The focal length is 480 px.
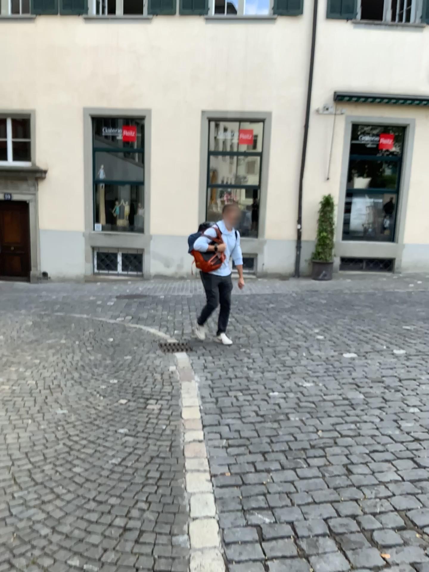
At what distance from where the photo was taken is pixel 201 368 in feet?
15.9

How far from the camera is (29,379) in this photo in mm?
4340

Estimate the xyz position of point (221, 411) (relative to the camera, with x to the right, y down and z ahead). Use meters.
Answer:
(0.05, 0.99, 3.75)

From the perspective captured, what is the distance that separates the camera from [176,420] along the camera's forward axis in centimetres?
358

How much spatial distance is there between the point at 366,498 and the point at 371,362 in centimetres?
257

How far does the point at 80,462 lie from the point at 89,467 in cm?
8

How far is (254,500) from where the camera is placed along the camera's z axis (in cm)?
248

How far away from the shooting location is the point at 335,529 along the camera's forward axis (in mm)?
2234

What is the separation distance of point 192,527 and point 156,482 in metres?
0.47

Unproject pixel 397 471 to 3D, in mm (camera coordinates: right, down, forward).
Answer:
(1046, 1073, 2752)

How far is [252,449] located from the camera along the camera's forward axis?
3080 millimetres

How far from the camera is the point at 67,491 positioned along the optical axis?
256 centimetres

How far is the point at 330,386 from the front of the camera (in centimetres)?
423

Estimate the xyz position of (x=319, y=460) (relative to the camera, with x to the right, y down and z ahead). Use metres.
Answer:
(0.63, 1.06, 2.90)

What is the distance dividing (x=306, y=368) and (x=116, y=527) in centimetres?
288

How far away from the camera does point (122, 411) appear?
3.73 m
